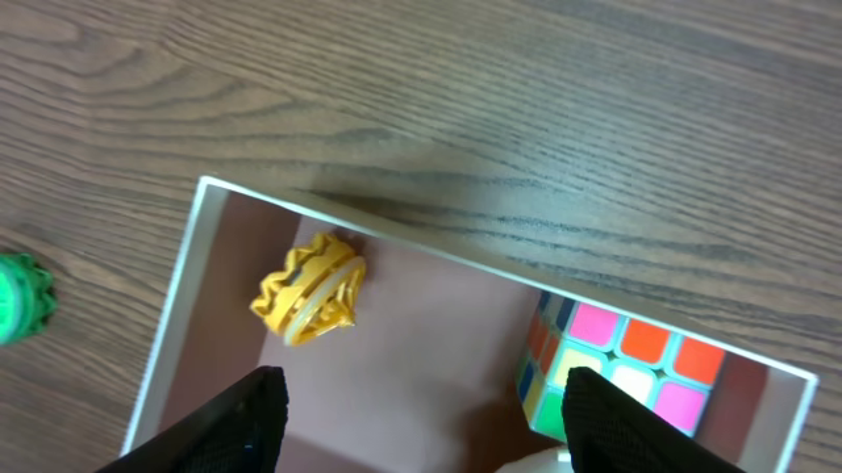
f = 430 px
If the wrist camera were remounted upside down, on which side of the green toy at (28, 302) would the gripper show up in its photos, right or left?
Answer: left
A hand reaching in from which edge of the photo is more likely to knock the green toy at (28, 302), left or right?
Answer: left
